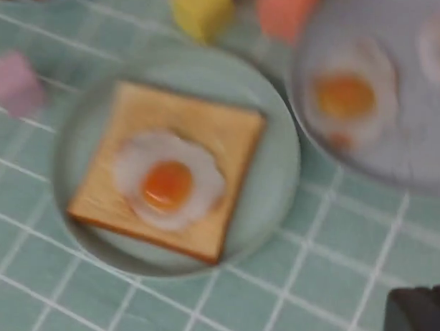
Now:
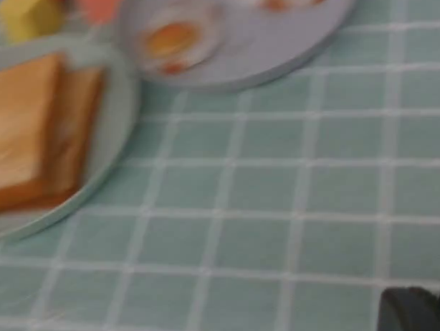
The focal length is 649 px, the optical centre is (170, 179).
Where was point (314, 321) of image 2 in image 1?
out of view
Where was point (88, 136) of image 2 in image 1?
[245, 188]
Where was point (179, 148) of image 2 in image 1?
[330, 235]
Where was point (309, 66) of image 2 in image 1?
out of view
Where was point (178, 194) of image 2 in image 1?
[317, 288]
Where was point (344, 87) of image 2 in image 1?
out of view
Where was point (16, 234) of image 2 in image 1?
[163, 277]
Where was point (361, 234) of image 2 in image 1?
out of view
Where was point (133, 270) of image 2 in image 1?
out of view
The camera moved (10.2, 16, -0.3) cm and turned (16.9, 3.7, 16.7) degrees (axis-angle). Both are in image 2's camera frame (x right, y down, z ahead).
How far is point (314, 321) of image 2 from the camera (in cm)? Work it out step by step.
Same point in image 1: out of view, so can't triangulate
Depth ≈ 33.6 cm
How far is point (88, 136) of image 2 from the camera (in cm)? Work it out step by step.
Same point in image 1: (245, 188)
Lens distortion: small
Corrected for the turn = (245, 188) rotated by (-16.9, -3.7, -16.7) degrees = (233, 365)
Shift in y = 365 - 136 = 229 px
Pixels from centre = 365 - 179 = 186 px
Depth = (focal length * move down - pixels from centre * move ahead) / shift = (649 * 16 - 186 * (-0.3)) / 229 = (10384 - (-55.8)) / 229 = 10439.8 / 229 = 45.6 cm
